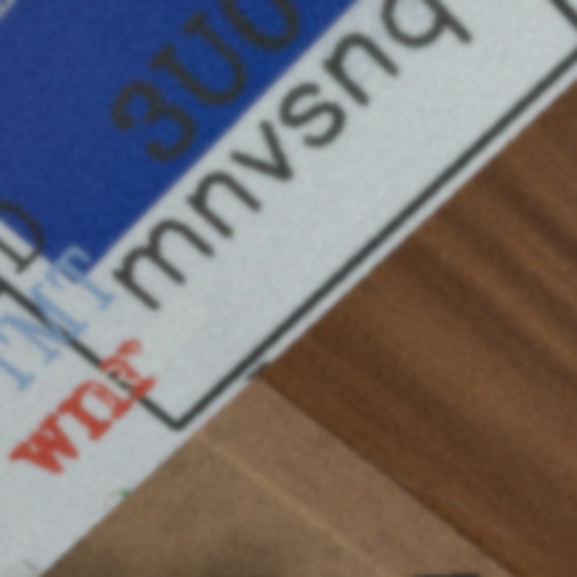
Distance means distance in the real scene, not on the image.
distance from the point at (509,303) to the point at (182,528):
47 mm.
the point at (277,141) distance from viewpoint:
109 mm.
Euclidean the point at (528,432)–the point at (253,501):
40 mm.
range to the point at (182,528):
132 mm.
estimated depth of the point at (253,501):
131 mm.
distance from camera to the point at (509,303):
145 mm.
the point at (528,432) depth from viewpoint:
152 mm.
